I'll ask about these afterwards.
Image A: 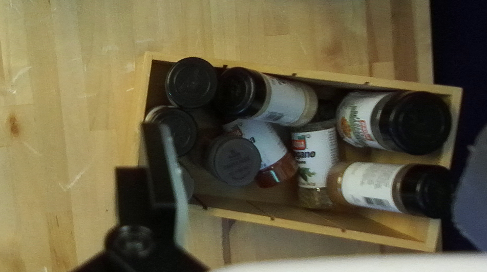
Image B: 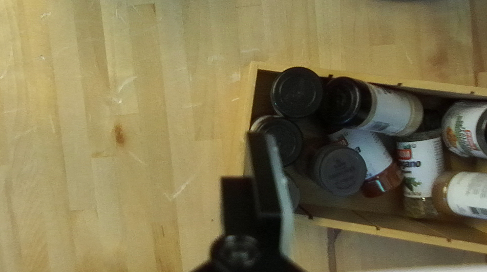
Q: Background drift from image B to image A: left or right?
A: left
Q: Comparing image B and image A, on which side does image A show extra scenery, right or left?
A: right
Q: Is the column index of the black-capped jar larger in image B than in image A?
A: yes
